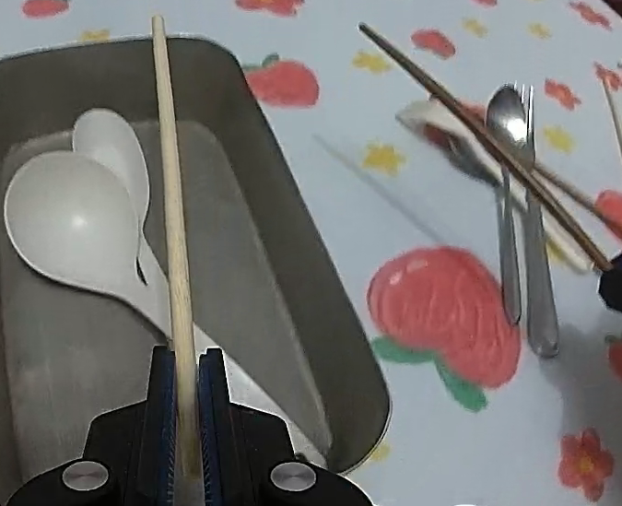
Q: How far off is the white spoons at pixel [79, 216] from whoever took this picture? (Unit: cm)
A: 21.7 cm.
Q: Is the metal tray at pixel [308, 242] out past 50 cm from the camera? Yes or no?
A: No.
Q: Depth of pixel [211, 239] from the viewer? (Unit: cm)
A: 25.1 cm.
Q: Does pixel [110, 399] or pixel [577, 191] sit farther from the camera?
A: Pixel [577, 191].
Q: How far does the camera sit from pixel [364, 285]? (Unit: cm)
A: 25.8 cm.
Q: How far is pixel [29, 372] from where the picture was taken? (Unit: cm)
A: 19.4 cm.
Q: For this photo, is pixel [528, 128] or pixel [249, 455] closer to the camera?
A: Pixel [249, 455].
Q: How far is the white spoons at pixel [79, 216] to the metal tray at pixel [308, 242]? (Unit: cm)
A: 9.4 cm.
